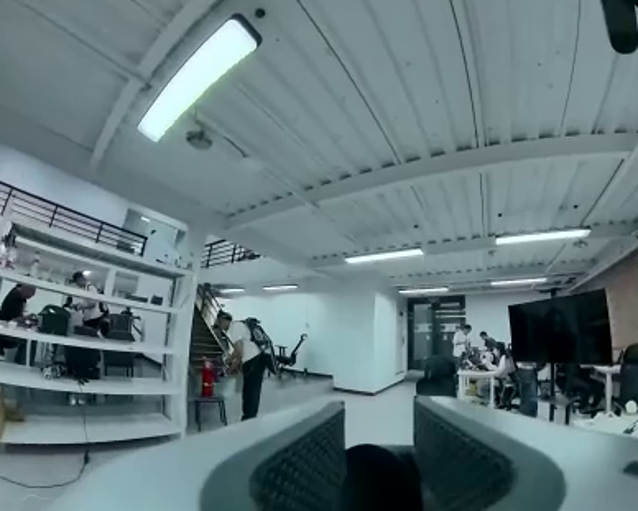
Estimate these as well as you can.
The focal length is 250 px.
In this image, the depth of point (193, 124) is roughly six feet.
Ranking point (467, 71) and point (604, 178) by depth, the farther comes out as point (604, 178).
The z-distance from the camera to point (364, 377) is sixteen feet.
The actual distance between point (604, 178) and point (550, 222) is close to four feet.
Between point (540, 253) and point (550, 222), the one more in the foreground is point (550, 222).
